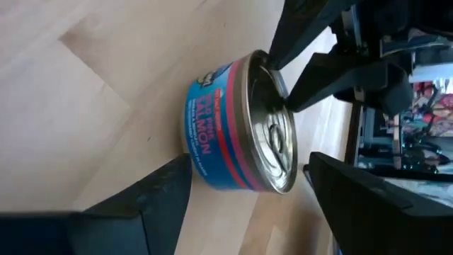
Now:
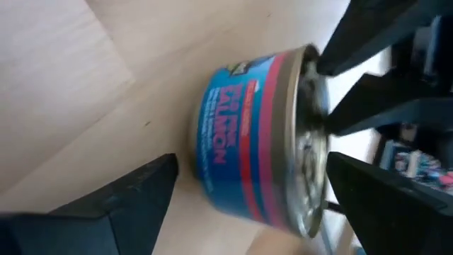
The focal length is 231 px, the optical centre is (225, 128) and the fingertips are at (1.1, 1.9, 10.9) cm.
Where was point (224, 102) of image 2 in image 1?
[200, 109]
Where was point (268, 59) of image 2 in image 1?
[226, 69]
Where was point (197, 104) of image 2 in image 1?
[181, 114]
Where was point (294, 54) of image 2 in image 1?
[243, 63]
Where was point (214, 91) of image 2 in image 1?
[191, 102]
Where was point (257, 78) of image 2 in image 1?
[220, 86]
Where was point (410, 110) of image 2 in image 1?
[350, 77]
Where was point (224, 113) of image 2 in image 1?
[202, 117]
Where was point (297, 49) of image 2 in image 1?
[246, 58]
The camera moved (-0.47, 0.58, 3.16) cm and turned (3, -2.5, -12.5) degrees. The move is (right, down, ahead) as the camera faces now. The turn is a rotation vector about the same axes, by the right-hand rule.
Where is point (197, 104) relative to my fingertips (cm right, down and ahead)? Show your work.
In image 1: (181, 114)
Lens distortion: small, but the parallax is too slight for a reliable depth
Estimated depth ≈ 10.8 cm
Right of the camera = (x - centre x) × depth / focal length = (197 - 225) × 10.8 / 231 = -1.3 cm
Down from the camera = (y - centre y) × depth / focal length = (104 - 128) × 10.8 / 231 = -1.1 cm
Offset = (right, down, depth) - fingertips = (-1.3, -1.1, 10.8) - (1.1, 1.9, 10.9) = (-2.4, -3.0, -0.1) cm
Between the fingers? no
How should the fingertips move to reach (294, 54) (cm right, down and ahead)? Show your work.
In image 1: (243, 63)
Lens distortion: small
With the camera's turn undone = (243, 63) rotated by (-3, 2.5, 12.5) degrees = (265, 82)
Disparity in x = 265 - 294 = -29 px
Pixels from centre = 265 - 225 = 40 px
Depth = (focal length × move right - pixels from centre × move ahead) / disparity = (231 × (-0.47) - 40 × 3.16) / (-29) = (-108.57 - 126.4) / (-29) = -234.97 / (-29) = 8.1 cm
Right of the camera = (x - centre x) × depth / focal length = (294 - 225) × 8.1 / 231 = 2.4 cm
Down from the camera = (y - centre y) × depth / focal length = (54 - 128) × 8.1 / 231 = -2.6 cm
Offset = (right, down, depth) - fingertips = (2.4, -2.6, 8.1) - (1.1, 1.9, 10.9) = (1.3, -4.5, -2.8) cm
Between the fingers? no
